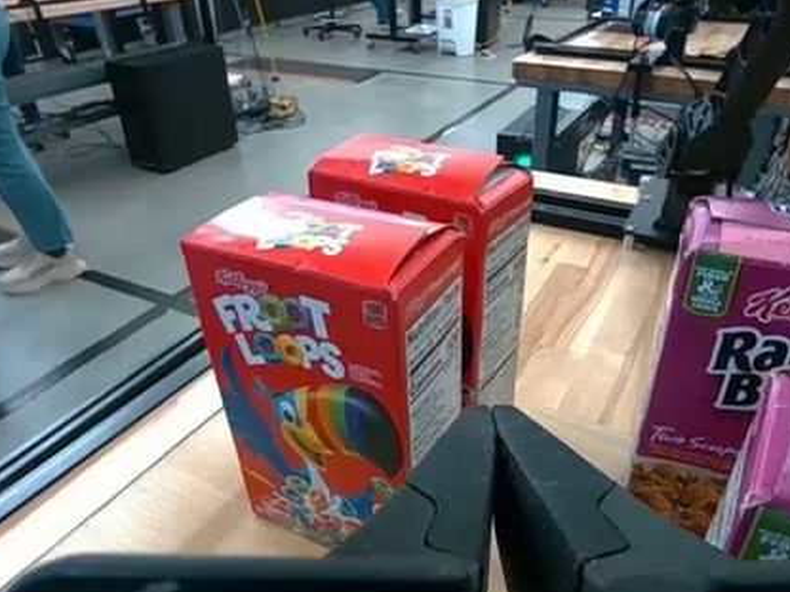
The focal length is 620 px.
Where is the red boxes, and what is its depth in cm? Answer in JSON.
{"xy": [332, 353], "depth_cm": 17.3}
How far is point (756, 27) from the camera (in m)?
0.57
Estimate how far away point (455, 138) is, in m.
3.69
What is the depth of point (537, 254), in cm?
74.6
